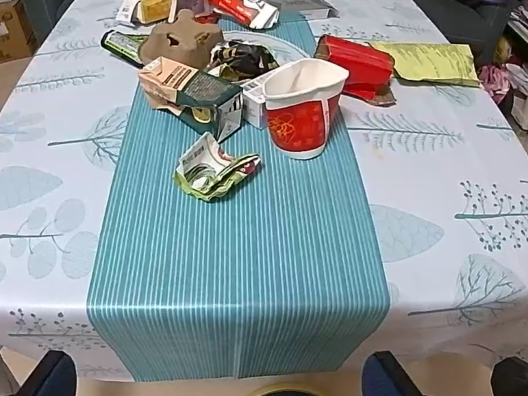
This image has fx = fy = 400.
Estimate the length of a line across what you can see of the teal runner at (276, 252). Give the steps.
True span: about 23.2 cm
Opposite edges: (100, 232), (382, 265)
Apparent span = sqrt((382 - 100)^2 + (265 - 232)^2) = 284 px
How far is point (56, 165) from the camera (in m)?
0.374
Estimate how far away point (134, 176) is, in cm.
35.9
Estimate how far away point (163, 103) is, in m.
0.393
